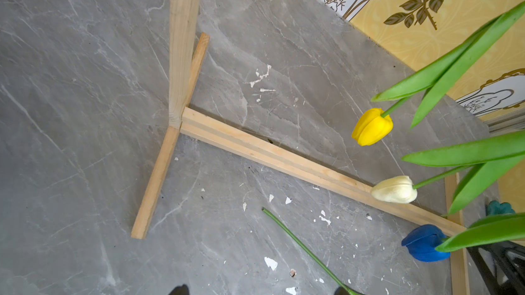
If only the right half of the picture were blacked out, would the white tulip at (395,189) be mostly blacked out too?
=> yes
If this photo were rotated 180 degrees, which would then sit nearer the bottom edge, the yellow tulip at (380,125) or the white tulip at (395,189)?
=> the yellow tulip
